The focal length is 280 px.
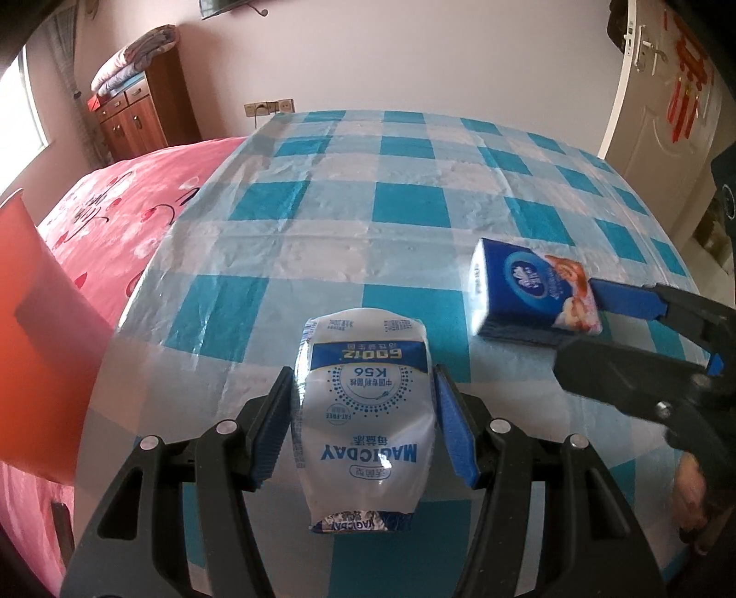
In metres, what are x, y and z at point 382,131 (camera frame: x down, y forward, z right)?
(-0.202, 0.295, 0.023)

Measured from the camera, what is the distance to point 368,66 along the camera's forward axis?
1.01 meters

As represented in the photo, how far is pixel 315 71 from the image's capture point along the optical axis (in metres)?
1.08

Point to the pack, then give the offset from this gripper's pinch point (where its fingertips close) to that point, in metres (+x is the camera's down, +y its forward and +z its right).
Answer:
(529, 295), offset (-0.037, -0.008, 0.082)

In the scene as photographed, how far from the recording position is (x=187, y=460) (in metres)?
0.06

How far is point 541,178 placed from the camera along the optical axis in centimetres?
24.5

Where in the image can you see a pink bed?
[129, 207]

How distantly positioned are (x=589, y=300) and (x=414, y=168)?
7.41 inches

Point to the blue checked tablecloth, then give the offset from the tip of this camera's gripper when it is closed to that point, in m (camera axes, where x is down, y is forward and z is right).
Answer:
[405, 203], offset (-0.109, 0.074, 0.032)

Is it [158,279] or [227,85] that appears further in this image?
[227,85]

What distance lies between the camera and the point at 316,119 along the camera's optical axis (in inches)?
12.97

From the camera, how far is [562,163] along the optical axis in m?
0.28

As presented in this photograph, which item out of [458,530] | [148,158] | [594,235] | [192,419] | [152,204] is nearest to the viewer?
[458,530]

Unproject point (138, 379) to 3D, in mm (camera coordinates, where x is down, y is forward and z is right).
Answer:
(46, 121, -132)

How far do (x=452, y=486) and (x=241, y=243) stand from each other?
0.19 meters

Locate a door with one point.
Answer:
(663, 92)

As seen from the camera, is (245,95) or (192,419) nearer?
(192,419)

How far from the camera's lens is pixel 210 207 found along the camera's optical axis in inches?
8.27

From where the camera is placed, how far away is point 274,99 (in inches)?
49.18

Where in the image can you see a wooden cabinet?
[134, 111]

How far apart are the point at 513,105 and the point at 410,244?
137.3 centimetres

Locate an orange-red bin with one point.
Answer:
[32,331]

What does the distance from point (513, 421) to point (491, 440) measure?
0.06 meters
